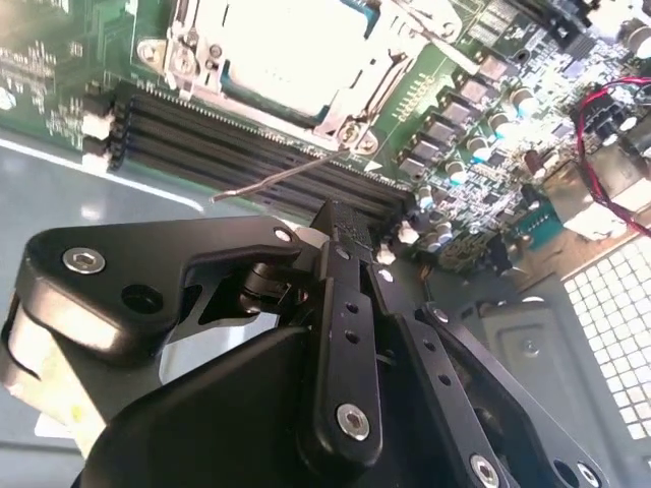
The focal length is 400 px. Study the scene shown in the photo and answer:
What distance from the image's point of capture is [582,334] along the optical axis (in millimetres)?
187

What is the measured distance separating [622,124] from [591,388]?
0.113 m

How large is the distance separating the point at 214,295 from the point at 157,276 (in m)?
0.030

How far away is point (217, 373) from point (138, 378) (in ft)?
0.041

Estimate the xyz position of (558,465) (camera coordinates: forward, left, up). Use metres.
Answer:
(0.080, -0.047, -0.045)

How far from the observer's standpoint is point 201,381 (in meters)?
0.065

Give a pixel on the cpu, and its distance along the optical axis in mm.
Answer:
[280,51], 141 mm

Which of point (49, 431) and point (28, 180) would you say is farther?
point (28, 180)

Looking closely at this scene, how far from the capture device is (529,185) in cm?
19.8

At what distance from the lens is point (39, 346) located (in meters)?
0.066

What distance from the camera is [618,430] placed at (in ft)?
0.530

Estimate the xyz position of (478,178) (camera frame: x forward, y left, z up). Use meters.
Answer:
(0.196, -0.075, 0.032)

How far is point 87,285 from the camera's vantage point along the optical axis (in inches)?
2.56

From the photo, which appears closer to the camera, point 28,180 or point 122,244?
point 122,244

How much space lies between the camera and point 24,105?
0.167 metres

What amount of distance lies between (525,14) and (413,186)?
0.085 meters

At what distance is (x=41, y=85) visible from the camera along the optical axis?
16.0 centimetres

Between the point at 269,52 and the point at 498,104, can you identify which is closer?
the point at 269,52
